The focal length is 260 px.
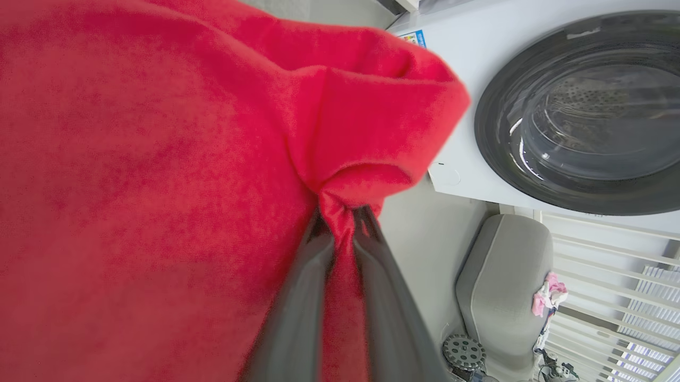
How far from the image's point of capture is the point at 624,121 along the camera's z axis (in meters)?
0.43

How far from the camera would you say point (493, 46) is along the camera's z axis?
0.43 metres

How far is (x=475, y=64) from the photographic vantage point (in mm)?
462
